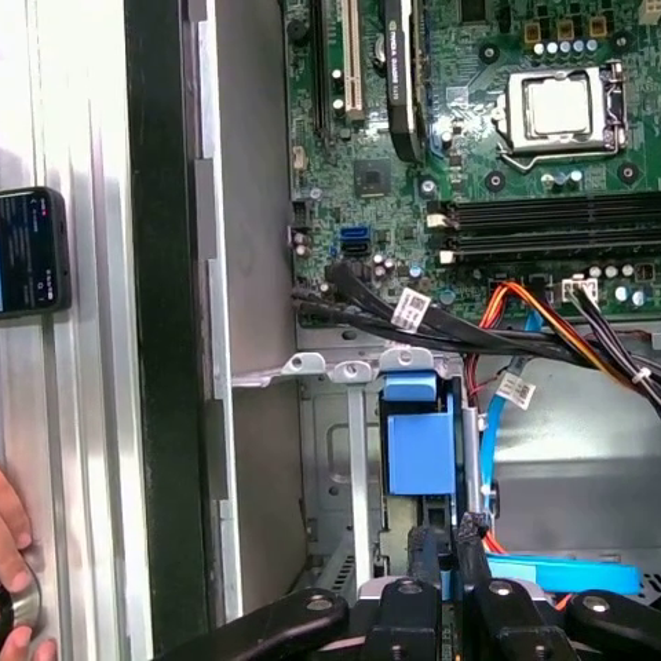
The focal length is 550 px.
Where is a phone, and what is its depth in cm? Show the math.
Location: (13, 251)
Endpoints: (13, 189), (22, 314)
Size in the image = √((22 − 13)² + (314 − 189)²) = 125 px
True size ≈ 7.9 cm
Depth = focal length × true size / size in the image = 550 × 7.9 / 125 = 34.8 cm
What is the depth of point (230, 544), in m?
0.17
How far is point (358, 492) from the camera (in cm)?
18.1
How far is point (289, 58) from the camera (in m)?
0.32
